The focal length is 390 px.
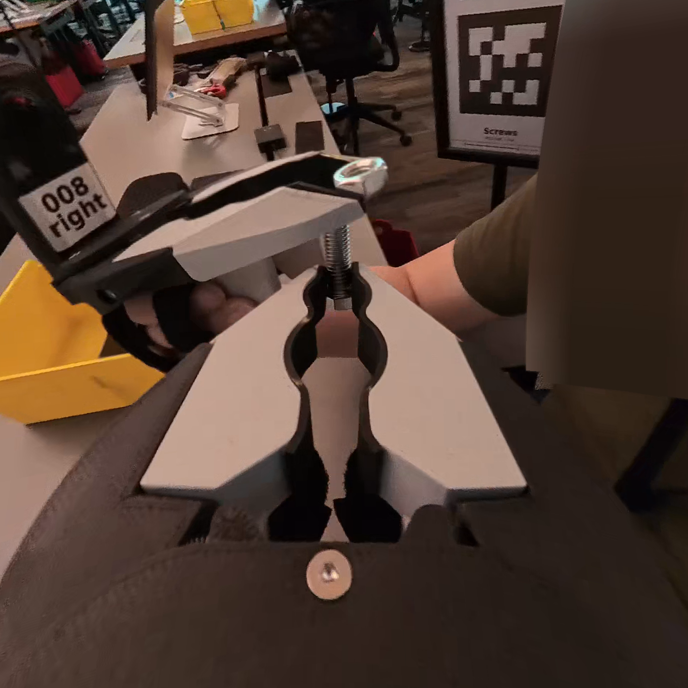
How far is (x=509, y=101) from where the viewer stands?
607 millimetres

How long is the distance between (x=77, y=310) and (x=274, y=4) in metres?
1.912

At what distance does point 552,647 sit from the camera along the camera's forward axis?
4.8 centimetres

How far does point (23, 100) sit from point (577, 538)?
9.38 inches

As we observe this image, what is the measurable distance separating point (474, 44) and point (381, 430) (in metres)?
0.728

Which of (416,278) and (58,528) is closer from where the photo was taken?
(58,528)

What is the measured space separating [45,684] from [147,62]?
108.9 cm

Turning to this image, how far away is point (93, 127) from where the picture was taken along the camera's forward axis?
4.010ft

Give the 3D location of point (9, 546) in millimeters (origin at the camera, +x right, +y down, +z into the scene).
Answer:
(-324, 191, 399)

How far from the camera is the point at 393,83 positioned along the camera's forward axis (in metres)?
2.890

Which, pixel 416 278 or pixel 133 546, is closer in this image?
pixel 133 546

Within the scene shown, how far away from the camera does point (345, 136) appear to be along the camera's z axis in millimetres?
2255

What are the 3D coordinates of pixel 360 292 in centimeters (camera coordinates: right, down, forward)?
(0.5, -1.7, 11.9)

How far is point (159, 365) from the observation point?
194 mm

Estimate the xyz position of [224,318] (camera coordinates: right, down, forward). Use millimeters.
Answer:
(-51, -13, 165)

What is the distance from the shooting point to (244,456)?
7.1cm

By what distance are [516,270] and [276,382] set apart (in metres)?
0.313

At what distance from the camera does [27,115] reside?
15.9 centimetres

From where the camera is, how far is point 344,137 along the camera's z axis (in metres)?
2.255

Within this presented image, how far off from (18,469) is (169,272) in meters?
0.462
